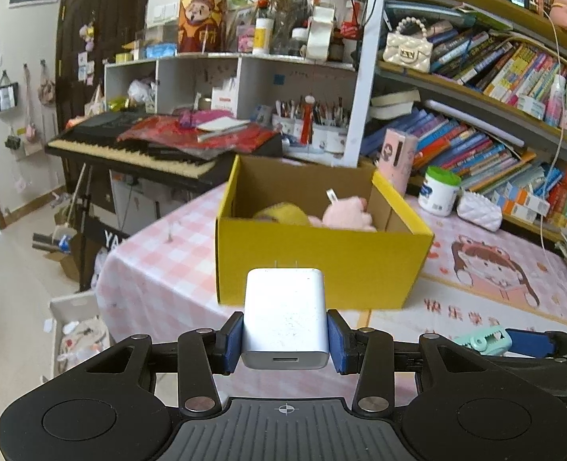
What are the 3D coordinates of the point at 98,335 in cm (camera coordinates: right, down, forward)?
(-76.5, 42.1, 99.2)

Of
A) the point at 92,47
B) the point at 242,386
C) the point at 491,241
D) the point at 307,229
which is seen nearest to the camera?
the point at 307,229

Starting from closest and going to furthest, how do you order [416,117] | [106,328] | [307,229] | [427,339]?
[427,339] → [307,229] → [416,117] → [106,328]

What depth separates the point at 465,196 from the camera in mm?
653

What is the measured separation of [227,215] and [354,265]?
6.01 inches

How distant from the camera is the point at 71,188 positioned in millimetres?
2089

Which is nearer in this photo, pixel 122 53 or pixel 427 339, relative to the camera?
pixel 427 339

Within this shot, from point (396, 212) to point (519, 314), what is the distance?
0.29 metres

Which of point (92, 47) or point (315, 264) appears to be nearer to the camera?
point (315, 264)

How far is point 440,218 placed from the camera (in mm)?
649

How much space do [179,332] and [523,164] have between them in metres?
0.95

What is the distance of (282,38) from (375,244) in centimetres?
84.0

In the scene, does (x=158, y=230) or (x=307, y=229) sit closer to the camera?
(x=307, y=229)

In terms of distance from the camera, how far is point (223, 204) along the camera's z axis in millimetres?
310

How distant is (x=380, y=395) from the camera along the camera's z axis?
2.40 inches

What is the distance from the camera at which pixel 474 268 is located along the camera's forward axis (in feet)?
1.58

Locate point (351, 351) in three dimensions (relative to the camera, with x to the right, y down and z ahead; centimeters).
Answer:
(2.4, 4.3, 9.7)

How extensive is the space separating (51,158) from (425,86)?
265.3 cm

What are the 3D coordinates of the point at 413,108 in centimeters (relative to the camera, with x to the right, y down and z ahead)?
(36.8, -35.3, 74.2)

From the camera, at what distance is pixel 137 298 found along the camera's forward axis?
412mm

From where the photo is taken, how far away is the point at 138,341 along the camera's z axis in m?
0.09

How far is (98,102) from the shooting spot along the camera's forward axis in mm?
1469

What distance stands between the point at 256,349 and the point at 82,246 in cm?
144.6
